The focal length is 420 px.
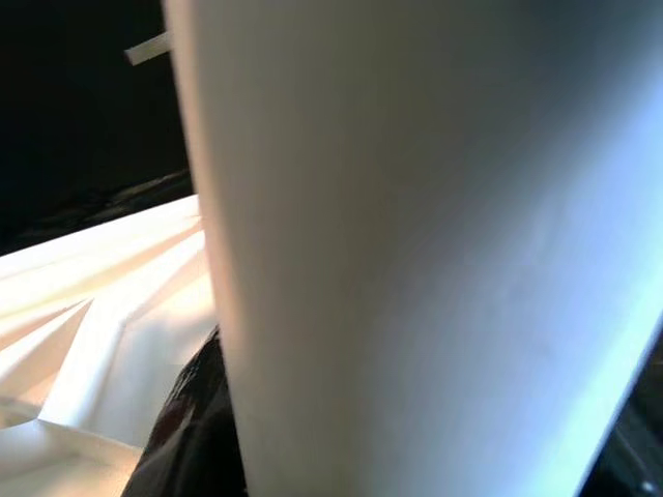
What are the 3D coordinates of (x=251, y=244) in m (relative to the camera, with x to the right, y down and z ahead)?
(-0.013, 0.000, 0.066)

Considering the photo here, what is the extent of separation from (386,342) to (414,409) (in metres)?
0.012

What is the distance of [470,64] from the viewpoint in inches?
1.79

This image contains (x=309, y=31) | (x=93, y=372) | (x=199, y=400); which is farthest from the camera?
(x=93, y=372)

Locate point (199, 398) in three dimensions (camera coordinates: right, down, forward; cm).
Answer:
(-2.1, 2.5, 6.6)

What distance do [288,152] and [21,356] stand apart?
0.291 metres

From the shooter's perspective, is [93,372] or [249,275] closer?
[249,275]

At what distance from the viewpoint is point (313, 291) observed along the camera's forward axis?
6.0 cm

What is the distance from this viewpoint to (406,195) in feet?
0.173

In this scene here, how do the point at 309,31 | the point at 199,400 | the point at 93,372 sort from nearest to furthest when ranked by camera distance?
the point at 309,31, the point at 199,400, the point at 93,372

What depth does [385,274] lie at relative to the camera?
0.056 metres

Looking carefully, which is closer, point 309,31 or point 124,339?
point 309,31

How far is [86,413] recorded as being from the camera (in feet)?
0.700

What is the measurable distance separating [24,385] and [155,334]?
0.076 m

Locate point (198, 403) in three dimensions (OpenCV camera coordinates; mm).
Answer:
(-21, 25, 66)

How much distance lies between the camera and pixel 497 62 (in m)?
0.045

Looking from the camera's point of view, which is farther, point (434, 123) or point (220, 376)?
point (220, 376)

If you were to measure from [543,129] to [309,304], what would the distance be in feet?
0.123

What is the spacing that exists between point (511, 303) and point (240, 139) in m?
0.049

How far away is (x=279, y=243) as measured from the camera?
0.205 feet

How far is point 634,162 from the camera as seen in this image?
0.051 meters

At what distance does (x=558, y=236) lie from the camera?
5.3cm
